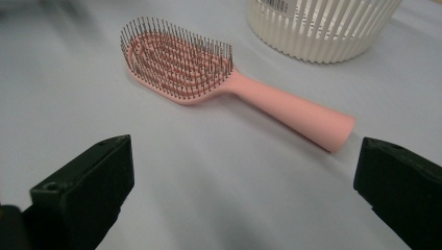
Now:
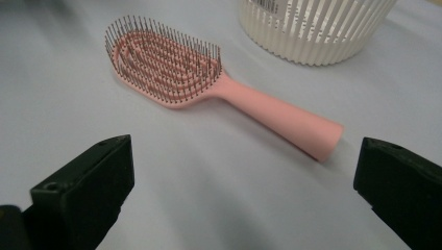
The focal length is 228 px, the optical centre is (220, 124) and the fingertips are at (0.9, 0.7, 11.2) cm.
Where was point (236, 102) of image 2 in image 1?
[249, 97]
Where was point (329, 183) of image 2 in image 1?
[338, 177]
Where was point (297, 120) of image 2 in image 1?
[309, 113]
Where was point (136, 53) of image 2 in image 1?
[149, 53]
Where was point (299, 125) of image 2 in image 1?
[311, 118]
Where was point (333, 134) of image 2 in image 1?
[345, 126]
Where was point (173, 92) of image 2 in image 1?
[186, 88]
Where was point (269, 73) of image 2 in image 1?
[279, 71]
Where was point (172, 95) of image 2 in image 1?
[185, 91]
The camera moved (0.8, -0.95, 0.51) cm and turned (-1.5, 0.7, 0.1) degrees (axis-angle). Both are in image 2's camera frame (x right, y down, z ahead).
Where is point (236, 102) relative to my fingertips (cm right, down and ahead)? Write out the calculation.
Match in image 1: (249, 97)
Lens distortion: small, but the parallax is too slight for a reliable depth
Estimated depth ≈ 18.4 cm
Right of the camera = (x - centre x) × depth / focal length = (236 - 220) × 18.4 / 228 = 1.3 cm
Down from the camera = (y - centre y) × depth / focal length = (102 - 124) × 18.4 / 228 = -1.8 cm
From the fingertips = (right, down, depth) - fingertips = (1.3, -1.8, 18.4) - (0.9, 0.7, 11.2) = (0.4, -2.5, 7.2) cm
Between the fingers? no
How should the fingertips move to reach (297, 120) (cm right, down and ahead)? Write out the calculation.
Match in image 1: (309, 113)
Lens distortion: small
Without the rotation = (309, 113) rotated by (1.5, -0.7, -0.1) degrees = (306, 107)
Parallax in y = 107 - 120 = -13 px
Pixels from centre = 107 - 124 = -17 px
Depth = (focal length × move down - pixels from centre × move ahead) / parallax = (228 × (-0.95) - (-17) × 0.51) / (-13) = (-216.6 - (-8.67)) / (-13) = -207.93 / (-13) = 16.0 cm
Right of the camera = (x - centre x) × depth / focal length = (297 - 220) × 16.0 / 228 = 5.4 cm
Down from the camera = (y - centre y) × depth / focal length = (120 - 124) × 16.0 / 228 = -0.3 cm
From the fingertips = (right, down, depth) - fingertips = (5.4, -0.3, 16.0) - (0.9, 0.7, 11.2) = (4.5, -1.0, 4.8) cm
Between the fingers? no
